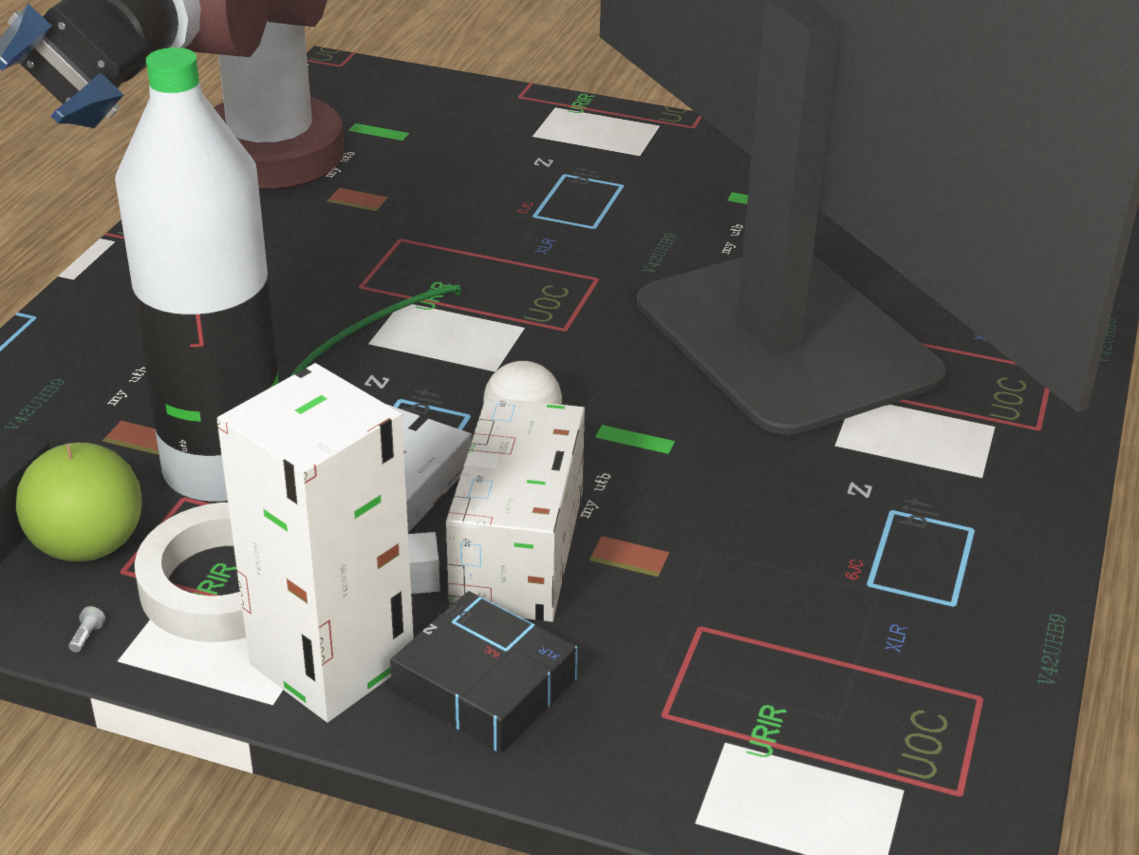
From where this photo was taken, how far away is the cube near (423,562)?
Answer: 1.1 m
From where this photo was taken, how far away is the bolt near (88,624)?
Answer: 1.1 m
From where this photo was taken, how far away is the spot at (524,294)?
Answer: 1.4 m
